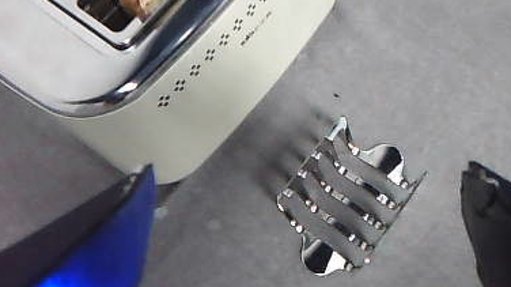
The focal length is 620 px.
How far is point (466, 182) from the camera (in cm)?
13.2
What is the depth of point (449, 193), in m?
0.483
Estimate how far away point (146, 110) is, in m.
0.368
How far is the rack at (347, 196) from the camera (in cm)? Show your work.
True size ~ 10.7 cm
Edge pixels: (303, 260), (377, 146)
Size in pixels = sqrt((377 - 303)**2 + (260 - 146)**2) = 136 px
Distance = focal length * true size / size in pixels = 620 * 10.7 / 136 = 48.8 cm
